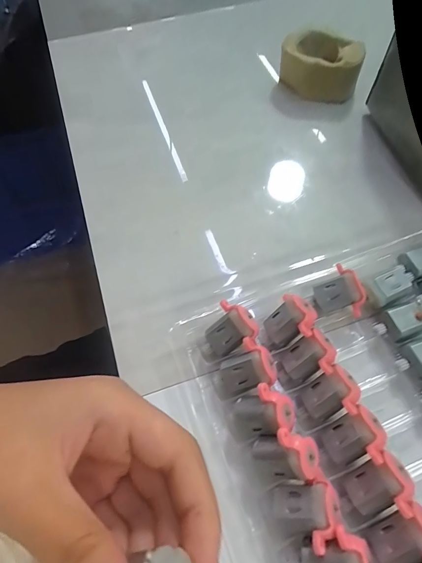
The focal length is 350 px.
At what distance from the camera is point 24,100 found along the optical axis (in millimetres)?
668

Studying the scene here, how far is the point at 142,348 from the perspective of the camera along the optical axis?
0.219 metres

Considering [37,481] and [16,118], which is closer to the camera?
[37,481]

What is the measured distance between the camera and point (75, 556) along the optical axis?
4.28 inches

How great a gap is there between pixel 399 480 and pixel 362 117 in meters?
0.293

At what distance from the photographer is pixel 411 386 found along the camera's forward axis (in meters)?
0.200

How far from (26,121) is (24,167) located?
0.474 ft

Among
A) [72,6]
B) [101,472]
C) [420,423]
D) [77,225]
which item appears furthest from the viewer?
[77,225]

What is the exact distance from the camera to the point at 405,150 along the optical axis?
281 mm

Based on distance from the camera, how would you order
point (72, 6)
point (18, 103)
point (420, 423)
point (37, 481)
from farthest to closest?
point (18, 103), point (72, 6), point (420, 423), point (37, 481)

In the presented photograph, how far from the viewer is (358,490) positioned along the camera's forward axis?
0.166 metres

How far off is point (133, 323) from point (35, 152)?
0.729 m

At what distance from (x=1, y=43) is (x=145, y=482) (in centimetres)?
73.6

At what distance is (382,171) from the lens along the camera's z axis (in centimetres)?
29.0

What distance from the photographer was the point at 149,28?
40.3 cm

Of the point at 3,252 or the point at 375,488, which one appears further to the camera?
the point at 3,252

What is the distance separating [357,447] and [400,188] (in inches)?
8.09

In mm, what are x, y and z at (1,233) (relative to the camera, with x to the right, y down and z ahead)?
(-617, -141, 1034)

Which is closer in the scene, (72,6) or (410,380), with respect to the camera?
(410,380)

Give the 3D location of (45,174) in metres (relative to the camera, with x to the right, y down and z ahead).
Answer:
(-0.410, -0.264, 0.873)

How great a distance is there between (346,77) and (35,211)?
917 mm

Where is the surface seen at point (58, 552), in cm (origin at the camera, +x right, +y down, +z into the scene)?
(-4.7, 8.4, 10.9)

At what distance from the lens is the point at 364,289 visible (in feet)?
0.694
